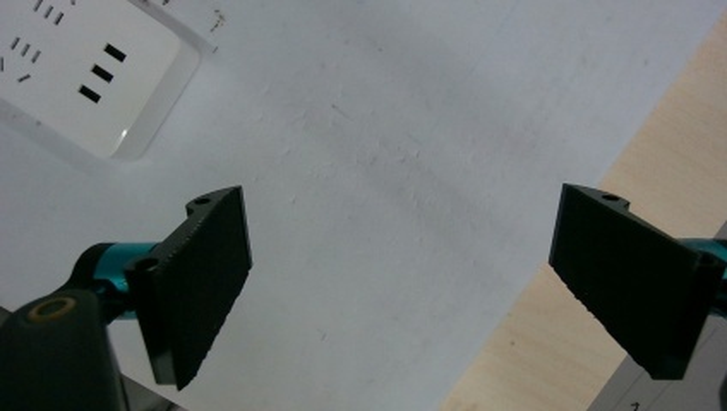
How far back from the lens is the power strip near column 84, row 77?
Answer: 21.4 centimeters.
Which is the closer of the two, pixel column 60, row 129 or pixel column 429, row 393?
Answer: Pixel column 60, row 129.
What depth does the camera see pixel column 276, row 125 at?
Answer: 25.1 centimeters.
